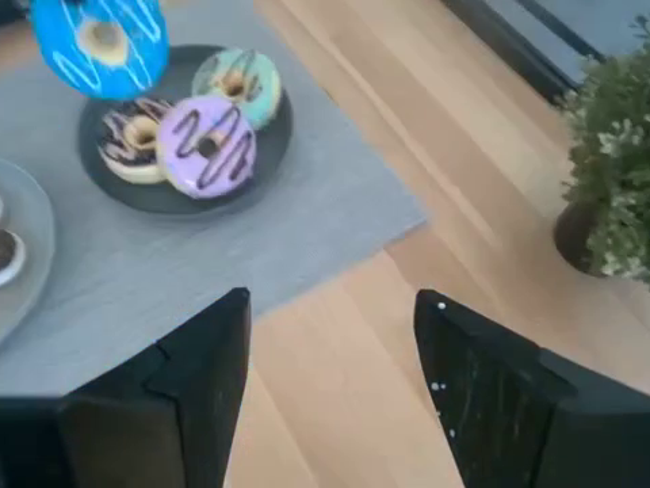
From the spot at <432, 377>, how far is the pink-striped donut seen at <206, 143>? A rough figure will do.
Approx. 12 in
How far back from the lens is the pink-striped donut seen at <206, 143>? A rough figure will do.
Approx. 14 in
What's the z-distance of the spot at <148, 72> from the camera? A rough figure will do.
Approx. 11 in
